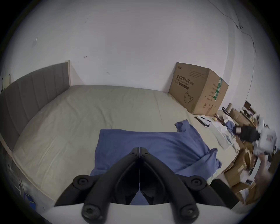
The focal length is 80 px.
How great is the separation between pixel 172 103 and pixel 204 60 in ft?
3.83

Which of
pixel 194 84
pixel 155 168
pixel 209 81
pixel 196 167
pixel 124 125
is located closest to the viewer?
pixel 155 168

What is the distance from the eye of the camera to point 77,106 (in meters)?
0.51

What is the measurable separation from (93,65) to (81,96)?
1.668 ft

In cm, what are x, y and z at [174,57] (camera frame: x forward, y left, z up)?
(95.6, -48.6, 79.0)

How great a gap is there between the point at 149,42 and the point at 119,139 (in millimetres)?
1141

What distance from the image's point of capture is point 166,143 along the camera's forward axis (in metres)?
0.39

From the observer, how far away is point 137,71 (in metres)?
1.01

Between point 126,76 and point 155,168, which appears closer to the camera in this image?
point 155,168

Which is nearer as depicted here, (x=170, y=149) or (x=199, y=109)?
(x=170, y=149)

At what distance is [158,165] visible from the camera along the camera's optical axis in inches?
2.47

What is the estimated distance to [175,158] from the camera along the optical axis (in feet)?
1.06

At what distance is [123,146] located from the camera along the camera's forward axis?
1.112ft

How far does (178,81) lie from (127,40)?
0.85 meters

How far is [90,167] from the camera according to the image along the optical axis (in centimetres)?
22.6

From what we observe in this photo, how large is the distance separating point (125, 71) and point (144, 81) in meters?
0.30

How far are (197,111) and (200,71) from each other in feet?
1.36

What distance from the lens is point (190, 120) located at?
0.65 meters

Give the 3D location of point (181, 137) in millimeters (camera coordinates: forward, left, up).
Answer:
(440, -246, -151)

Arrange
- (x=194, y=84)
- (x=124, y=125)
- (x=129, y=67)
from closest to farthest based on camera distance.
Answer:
(x=124, y=125) → (x=194, y=84) → (x=129, y=67)

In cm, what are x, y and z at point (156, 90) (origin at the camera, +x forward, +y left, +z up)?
(116.9, -23.9, 31.8)

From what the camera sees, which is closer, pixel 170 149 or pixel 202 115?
pixel 170 149

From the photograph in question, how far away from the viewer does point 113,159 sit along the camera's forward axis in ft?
0.91
